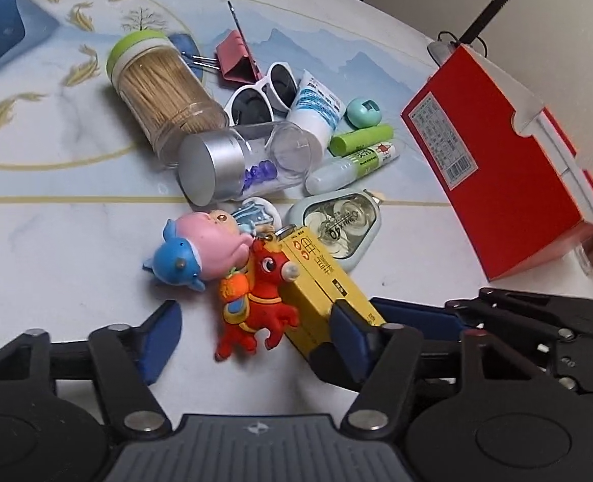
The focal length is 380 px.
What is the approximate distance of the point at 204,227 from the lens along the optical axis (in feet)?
0.542

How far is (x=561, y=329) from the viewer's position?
0.485 ft

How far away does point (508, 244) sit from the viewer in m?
0.310

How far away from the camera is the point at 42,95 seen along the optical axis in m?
0.186

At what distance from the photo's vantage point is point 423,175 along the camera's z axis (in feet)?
1.183

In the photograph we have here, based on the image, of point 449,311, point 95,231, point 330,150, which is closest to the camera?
point 95,231

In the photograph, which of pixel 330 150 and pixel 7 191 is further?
pixel 330 150

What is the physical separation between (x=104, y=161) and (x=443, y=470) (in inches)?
8.17

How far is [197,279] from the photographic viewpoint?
0.164m

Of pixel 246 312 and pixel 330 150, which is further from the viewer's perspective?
pixel 330 150

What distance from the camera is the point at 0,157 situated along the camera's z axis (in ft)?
0.509

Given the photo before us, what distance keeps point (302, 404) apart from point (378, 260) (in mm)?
118

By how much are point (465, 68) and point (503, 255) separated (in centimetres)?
18.5

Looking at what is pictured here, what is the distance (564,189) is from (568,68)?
2.179 ft

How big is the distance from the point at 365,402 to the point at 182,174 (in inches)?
6.46

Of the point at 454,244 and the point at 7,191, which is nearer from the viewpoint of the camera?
the point at 7,191

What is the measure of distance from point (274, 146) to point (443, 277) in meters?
0.172

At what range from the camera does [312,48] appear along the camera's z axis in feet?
1.274

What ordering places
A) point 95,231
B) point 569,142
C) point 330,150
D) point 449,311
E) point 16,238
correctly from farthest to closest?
point 569,142, point 330,150, point 449,311, point 95,231, point 16,238

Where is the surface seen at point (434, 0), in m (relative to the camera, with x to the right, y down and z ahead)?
(0.428, -0.695, 0.914)

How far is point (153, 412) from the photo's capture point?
2.46 inches

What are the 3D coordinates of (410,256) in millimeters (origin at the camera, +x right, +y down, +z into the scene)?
(87, 13, 284)

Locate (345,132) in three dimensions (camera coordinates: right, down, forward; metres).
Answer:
(0.044, -0.094, 0.325)
